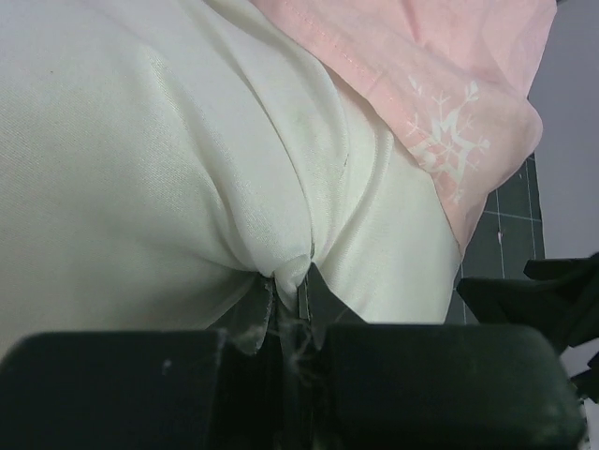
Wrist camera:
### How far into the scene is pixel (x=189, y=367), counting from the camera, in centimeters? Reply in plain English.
Pixel (x=189, y=367) appears at a camera distance of 3.2 cm.

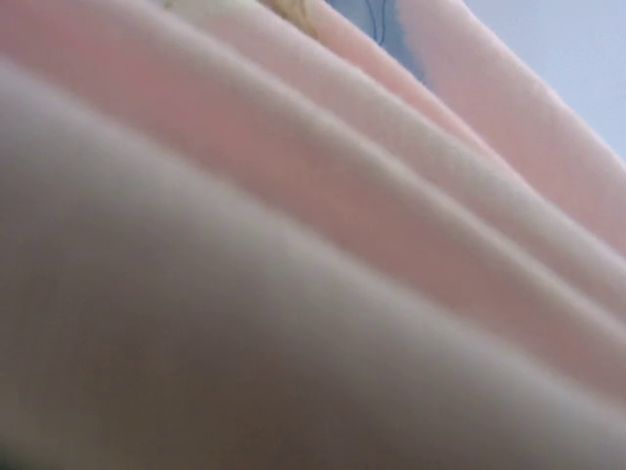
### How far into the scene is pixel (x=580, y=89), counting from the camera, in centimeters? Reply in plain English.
Pixel (x=580, y=89) appears at a camera distance of 49.2 cm.

